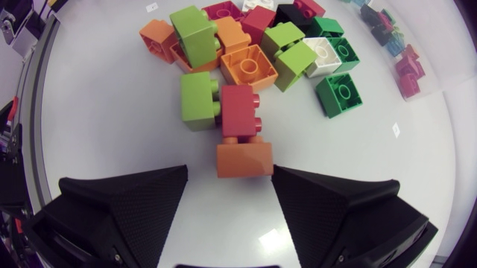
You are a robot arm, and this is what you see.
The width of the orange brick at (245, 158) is 1.9 cm.
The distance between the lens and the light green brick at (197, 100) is 9.9 cm.
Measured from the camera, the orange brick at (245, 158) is 9.3 cm away.
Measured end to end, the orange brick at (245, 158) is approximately 3.1 cm.
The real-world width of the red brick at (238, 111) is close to 2.0 cm.
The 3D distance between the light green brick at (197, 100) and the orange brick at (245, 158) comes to 4.4 cm.
